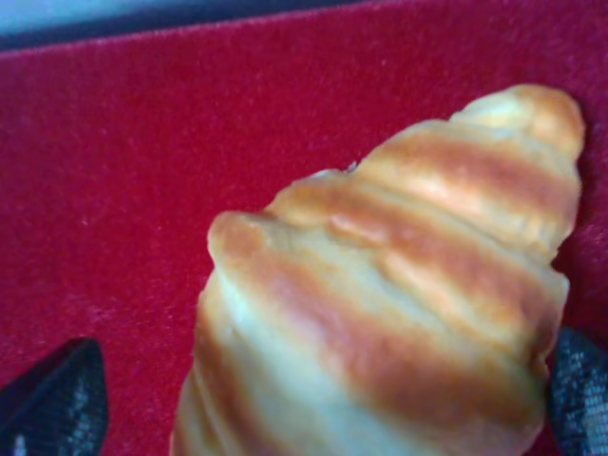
Pixel (595,369) is at a depth of 9.6 centimetres.
The distance between the lens and pixel (524,191) is 12.0 centimetres.
Pixel (531,133) is at a depth of 12.8 centimetres.
Between pixel (75,246) and pixel (269,256), the object deeper in the scene is pixel (75,246).
The image puts pixel (331,263) at a depth of 11.1 centimetres.
Measured from the camera, pixel (116,384) is 16.2 centimetres away.
